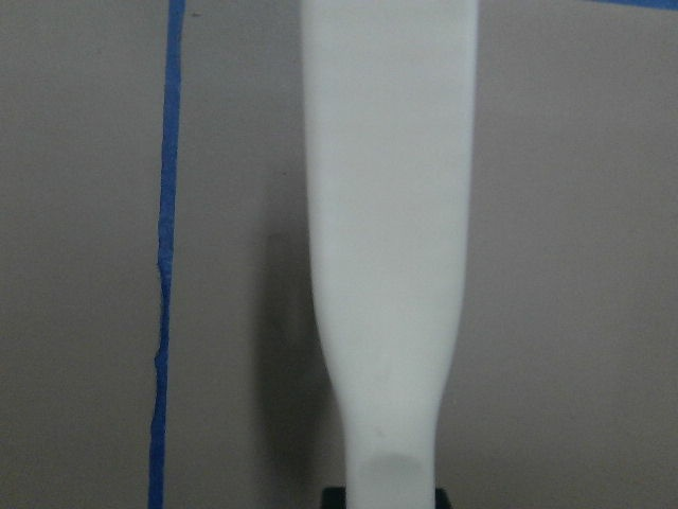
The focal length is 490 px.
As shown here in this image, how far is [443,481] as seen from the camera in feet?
1.143

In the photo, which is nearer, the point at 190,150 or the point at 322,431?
the point at 190,150

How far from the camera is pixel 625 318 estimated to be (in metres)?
0.342

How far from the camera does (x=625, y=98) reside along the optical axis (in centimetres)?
32.3

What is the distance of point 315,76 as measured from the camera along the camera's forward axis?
0.378 feet

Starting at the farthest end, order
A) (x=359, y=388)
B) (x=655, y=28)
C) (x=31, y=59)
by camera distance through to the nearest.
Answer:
(x=655, y=28), (x=31, y=59), (x=359, y=388)

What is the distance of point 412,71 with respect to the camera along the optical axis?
4.46 inches

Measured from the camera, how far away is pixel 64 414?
32.7cm

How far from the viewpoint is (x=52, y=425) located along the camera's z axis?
0.327 metres

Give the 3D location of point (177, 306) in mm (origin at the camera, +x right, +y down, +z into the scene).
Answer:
(-107, 36, 322)

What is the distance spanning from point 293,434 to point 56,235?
20.3 centimetres

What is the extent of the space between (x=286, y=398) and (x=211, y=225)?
0.417 feet

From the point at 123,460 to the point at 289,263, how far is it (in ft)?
0.579

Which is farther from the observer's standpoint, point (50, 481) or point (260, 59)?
point (50, 481)

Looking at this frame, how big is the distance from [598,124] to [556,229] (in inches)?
2.90

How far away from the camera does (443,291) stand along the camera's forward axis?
0.122 meters

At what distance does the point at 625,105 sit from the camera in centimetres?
32.3

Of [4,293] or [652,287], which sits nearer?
[4,293]

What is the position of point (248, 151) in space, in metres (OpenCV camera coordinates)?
(-0.059, -0.065, 0.313)

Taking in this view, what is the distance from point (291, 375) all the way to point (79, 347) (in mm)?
140

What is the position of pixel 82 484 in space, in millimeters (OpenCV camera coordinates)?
(-176, 158, 333)

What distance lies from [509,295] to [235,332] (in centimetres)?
18.7

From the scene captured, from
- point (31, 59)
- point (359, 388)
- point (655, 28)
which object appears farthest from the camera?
point (655, 28)
